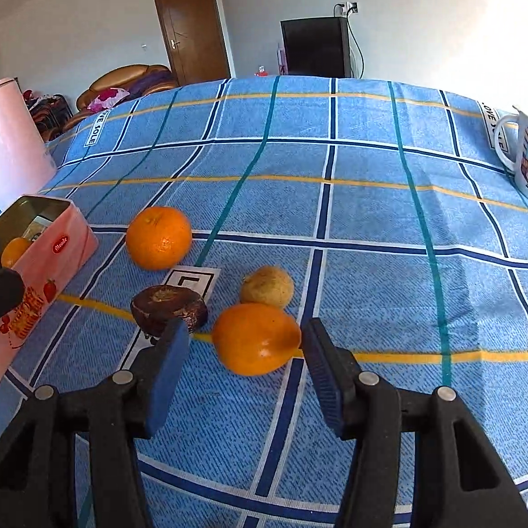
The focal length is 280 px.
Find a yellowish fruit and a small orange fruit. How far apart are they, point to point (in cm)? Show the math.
Yellowish fruit: at (267, 286), depth ≈ 13.8 cm
Small orange fruit: at (256, 339), depth ≈ 11.3 cm
Difference across the image ≈ 2.1 cm
Depth difference = 13.8 - 11.3 = 2.5 cm
Straight-line distance = √(difference across the image² + depth difference²) = √(2.1² + 2.5²) = 3.3 cm
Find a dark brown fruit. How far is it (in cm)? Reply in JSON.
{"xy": [169, 307], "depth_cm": 13.3}
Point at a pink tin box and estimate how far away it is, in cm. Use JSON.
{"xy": [37, 267], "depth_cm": 16.6}
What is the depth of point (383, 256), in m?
0.162
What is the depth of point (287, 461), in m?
0.094
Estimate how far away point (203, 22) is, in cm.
303.4
